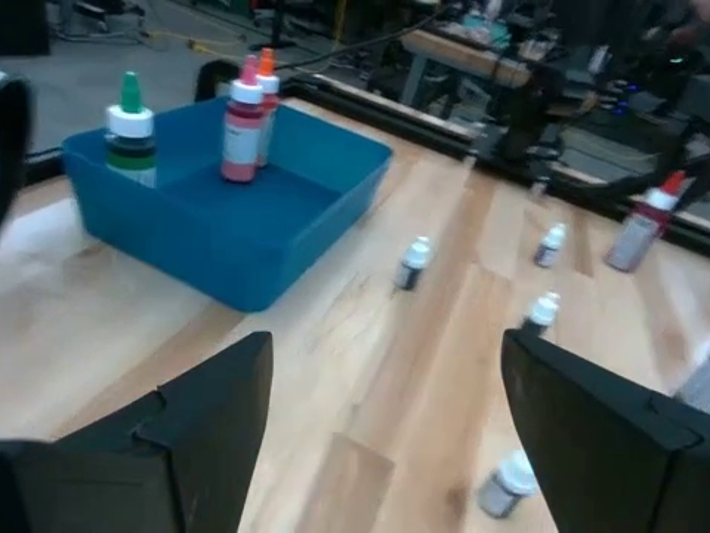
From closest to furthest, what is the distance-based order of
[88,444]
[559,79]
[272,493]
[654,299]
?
1. [88,444]
2. [272,493]
3. [654,299]
4. [559,79]

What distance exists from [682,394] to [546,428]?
0.349 m

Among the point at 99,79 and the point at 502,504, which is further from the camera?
the point at 99,79

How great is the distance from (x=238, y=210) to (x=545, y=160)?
0.495 m

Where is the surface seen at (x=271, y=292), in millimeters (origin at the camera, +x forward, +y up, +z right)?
(334, -18, -59)

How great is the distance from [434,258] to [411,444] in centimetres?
22.5

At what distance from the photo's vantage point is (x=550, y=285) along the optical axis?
496 mm

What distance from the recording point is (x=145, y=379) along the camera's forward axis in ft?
0.897

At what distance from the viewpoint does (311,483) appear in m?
0.251

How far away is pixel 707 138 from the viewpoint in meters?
0.495

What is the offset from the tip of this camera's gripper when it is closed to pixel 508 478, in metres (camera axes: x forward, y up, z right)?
(0.139, -0.091, 0.071)

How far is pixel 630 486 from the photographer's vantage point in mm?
65

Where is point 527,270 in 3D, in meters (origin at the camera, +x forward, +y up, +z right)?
(0.507, -0.004, 0.181)

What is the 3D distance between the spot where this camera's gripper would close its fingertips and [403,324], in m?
0.272

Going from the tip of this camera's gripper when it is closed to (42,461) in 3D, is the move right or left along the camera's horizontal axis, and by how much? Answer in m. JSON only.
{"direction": "left", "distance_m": 0.034}

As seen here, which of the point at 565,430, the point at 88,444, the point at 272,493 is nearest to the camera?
the point at 88,444

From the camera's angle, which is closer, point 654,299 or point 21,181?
point 21,181

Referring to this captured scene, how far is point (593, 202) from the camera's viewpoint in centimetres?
71.3

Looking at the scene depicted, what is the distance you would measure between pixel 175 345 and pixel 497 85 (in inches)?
72.74

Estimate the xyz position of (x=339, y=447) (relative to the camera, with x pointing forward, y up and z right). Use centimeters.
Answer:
(27.3, -10.4, -0.9)

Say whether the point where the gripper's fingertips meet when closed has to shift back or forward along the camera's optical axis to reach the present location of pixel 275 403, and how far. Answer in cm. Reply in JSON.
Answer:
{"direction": "forward", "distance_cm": 17.7}

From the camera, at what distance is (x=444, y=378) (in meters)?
0.341

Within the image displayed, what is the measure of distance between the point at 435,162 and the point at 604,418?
66.7 centimetres

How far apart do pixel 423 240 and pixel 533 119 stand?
394 mm

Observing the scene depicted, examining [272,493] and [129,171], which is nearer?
[272,493]

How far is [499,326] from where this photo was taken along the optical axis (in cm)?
41.2

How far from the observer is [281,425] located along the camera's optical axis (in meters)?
0.275
